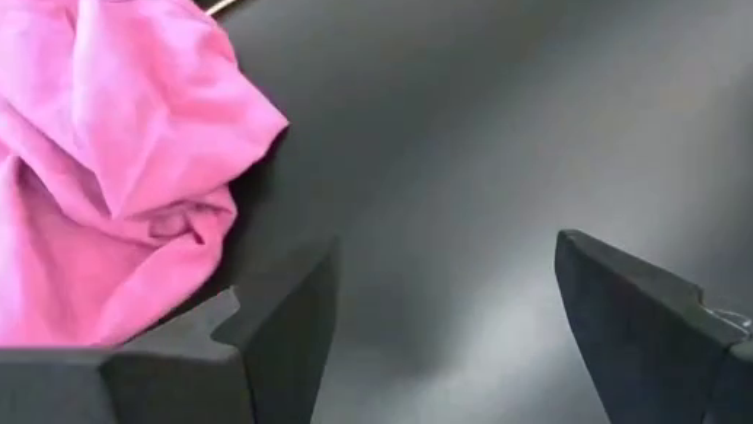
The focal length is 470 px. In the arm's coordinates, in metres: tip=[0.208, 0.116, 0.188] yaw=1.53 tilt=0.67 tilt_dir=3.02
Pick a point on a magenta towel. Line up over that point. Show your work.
Magenta towel: at (85, 162)
Going straight down, the gripper lands at: (406, 293)
Offset right in the picture ≈ -0.166 m
Offset up in the picture ≈ 0.060 m
Picture right, in the arm's axes = (cos(yaw), sin(yaw)) = (cos(1.53), sin(1.53)) = (0.041, 0.999)
Picture up, in the arm's axes = (-sin(yaw), cos(yaw)) = (-0.999, 0.041)
Move = offset right · picture right + offset up · picture up = -0.166 · (0.041, 0.999) + 0.060 · (-0.999, 0.041) = (-0.067, -0.163) m
Target = tip + move = (0.208, 0.116) + (-0.067, -0.163) = (0.141, -0.047) m
Distance to move = √((-0.067)² + (-0.163)²) = 0.176 m
Already lined up (within 0.02 m)? 0.176 ≥ 0.02, so no
